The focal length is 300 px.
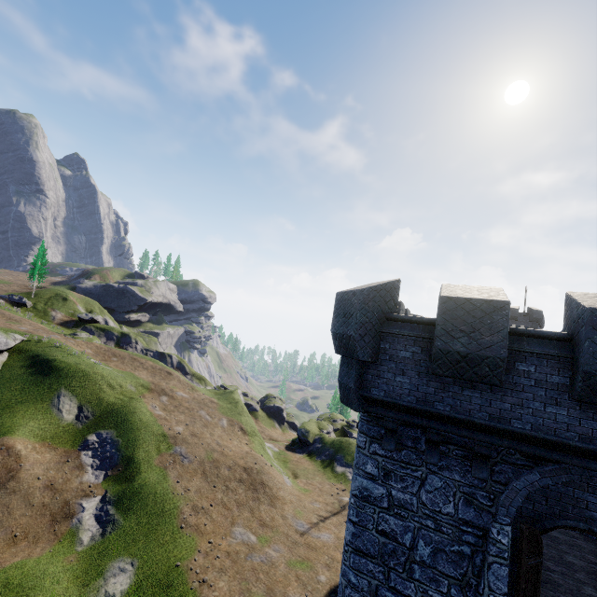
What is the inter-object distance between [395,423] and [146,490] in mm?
24861

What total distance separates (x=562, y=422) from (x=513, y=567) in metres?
4.20

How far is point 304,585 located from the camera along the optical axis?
1878 centimetres

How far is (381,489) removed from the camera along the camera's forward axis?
7.64m

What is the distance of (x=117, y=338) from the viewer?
2120 inches

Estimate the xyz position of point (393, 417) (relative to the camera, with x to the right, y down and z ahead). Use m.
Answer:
(2.35, 2.95, 7.41)

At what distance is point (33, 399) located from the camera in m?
28.9

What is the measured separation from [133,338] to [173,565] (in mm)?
43970

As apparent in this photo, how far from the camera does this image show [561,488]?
7.05 metres

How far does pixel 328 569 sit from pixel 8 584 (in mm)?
18532

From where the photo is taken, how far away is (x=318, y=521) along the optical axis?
1007 inches

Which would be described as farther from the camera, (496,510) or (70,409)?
(70,409)

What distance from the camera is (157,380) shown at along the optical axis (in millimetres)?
41250

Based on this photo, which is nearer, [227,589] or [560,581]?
[560,581]

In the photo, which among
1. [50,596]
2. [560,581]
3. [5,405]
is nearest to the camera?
[560,581]

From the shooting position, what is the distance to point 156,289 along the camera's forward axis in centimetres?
7988

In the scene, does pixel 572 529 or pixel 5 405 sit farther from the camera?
pixel 5 405

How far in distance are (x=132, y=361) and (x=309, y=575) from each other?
120 ft

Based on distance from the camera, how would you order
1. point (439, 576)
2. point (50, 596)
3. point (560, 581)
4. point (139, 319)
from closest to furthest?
point (439, 576) < point (560, 581) < point (50, 596) < point (139, 319)

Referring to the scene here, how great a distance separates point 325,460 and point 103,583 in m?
27.0

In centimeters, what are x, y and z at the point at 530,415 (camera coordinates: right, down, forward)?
(483, 244, 621)

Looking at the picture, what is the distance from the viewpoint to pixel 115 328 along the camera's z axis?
5516cm

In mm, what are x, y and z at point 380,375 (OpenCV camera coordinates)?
(2084, 1965, 7621)
